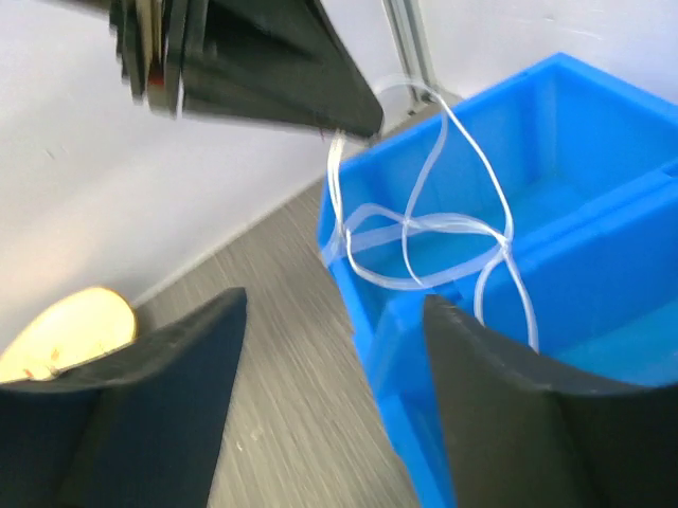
- How far must you still advance to be level with the blue bin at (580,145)? Answer in cm.
- 19.3 centimetres.
- What's the lateral misalignment of the round pale plate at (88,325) relative to the jaws? Answer in cm.
- 29.3 centimetres to the left.
- Sideways adjustment for the blue bin? Answer in cm.
- 19.1 centimetres to the right.
